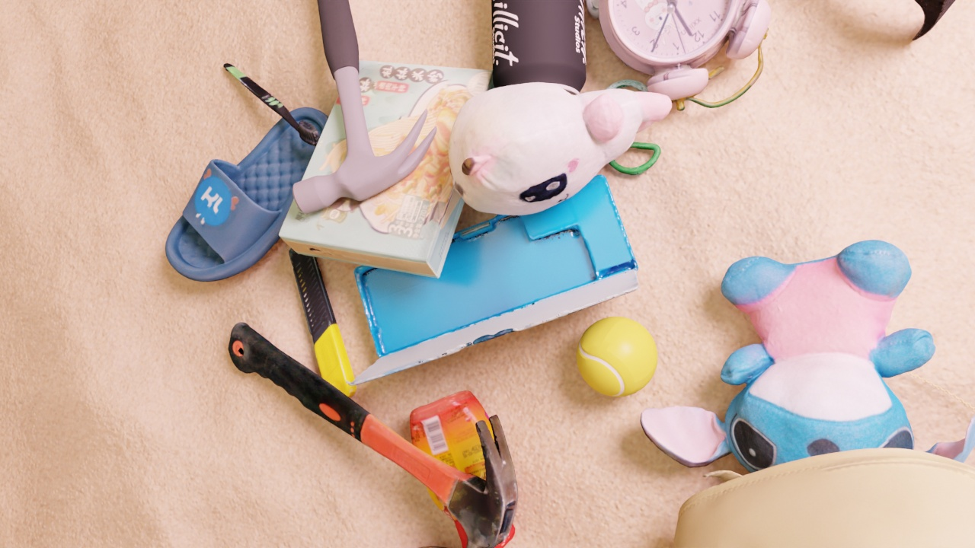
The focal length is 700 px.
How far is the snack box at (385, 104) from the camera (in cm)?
62.2
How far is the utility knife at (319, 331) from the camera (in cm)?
67.1
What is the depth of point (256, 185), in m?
0.65
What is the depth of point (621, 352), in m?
0.54
